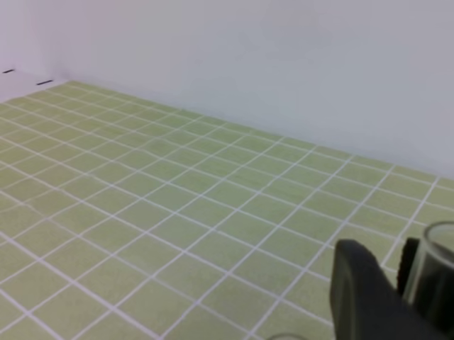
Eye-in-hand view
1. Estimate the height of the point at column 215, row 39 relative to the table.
about 0.11 meters
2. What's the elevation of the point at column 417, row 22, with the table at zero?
about 0.16 meters
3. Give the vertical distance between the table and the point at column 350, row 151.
about 0.00 meters
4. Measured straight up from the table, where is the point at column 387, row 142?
about 0.02 meters
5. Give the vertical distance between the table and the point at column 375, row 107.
about 0.06 meters
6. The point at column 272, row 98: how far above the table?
about 0.05 meters
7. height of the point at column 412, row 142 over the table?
about 0.03 meters
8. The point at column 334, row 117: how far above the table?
about 0.04 meters
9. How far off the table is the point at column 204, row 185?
about 0.00 meters
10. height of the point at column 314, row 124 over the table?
about 0.02 meters
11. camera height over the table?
about 0.23 meters
